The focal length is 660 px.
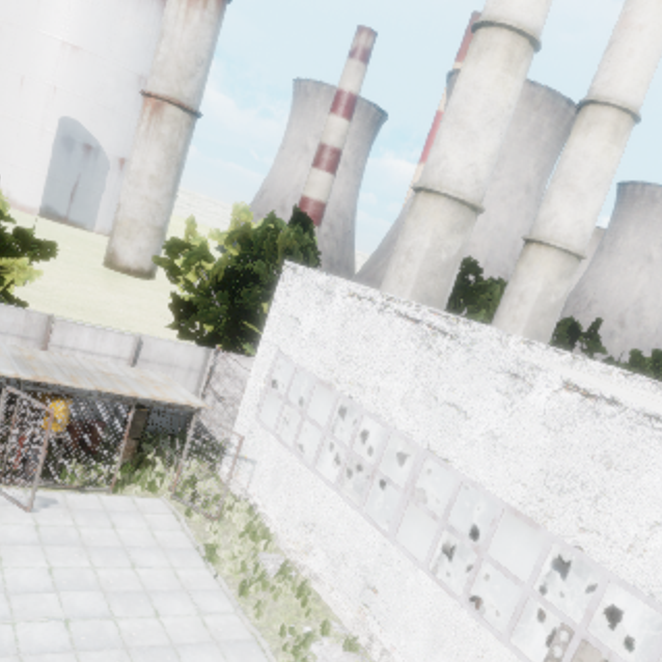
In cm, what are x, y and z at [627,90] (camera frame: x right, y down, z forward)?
(1262, -995, 2979)

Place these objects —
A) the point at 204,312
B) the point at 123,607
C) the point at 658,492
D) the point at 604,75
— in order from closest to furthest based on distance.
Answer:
1. the point at 658,492
2. the point at 123,607
3. the point at 204,312
4. the point at 604,75

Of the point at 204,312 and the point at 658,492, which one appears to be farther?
the point at 204,312

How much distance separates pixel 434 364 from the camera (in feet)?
51.7

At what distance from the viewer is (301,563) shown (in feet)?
60.1

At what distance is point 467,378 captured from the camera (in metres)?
14.8

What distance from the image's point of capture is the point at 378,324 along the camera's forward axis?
1785 cm

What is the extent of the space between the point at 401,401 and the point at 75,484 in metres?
10.1

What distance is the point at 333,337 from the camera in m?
19.5

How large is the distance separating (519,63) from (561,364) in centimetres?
1300

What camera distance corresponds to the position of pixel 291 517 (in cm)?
1923

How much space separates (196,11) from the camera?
66.2 metres

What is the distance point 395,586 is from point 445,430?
3.93 meters

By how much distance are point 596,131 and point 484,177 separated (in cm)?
691

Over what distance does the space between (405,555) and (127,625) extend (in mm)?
6411

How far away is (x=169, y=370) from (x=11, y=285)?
238 inches

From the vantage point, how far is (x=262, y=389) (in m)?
22.2

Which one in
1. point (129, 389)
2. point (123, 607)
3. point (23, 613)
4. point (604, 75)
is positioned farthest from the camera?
point (604, 75)

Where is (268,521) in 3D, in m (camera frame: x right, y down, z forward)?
(-1.95, 6.06, 20.21)

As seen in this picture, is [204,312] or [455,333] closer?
[455,333]

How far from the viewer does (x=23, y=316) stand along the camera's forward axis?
73.6ft

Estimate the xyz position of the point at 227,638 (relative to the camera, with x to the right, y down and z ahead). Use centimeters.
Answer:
(-234, 694, 1415)
